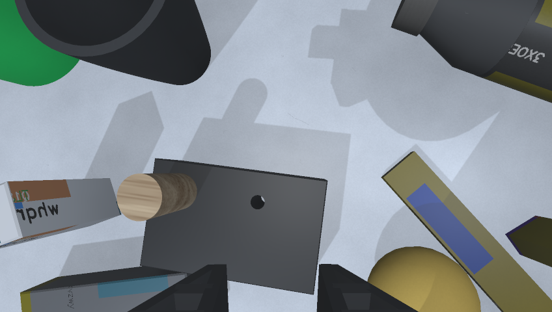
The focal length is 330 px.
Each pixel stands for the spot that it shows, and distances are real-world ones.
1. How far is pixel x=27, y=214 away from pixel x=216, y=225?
about 7.5 centimetres
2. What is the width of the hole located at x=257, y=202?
about 0.7 centimetres
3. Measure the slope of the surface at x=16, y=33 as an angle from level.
about 89 degrees
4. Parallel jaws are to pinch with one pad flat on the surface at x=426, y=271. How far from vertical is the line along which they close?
about 50 degrees
